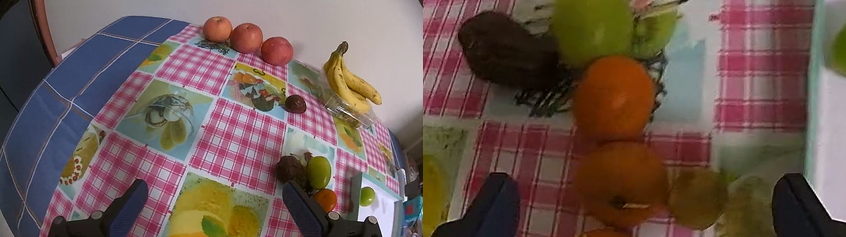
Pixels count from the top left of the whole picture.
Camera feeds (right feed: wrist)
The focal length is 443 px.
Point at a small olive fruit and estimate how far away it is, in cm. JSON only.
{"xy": [697, 198], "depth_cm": 15.8}
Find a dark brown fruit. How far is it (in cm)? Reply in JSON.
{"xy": [507, 48], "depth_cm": 21.1}
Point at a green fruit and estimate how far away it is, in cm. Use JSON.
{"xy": [591, 16], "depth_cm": 19.7}
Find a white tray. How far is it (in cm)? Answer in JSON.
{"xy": [817, 74], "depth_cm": 16.5}
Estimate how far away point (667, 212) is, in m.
0.18
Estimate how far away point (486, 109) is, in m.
0.23
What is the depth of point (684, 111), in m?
0.20
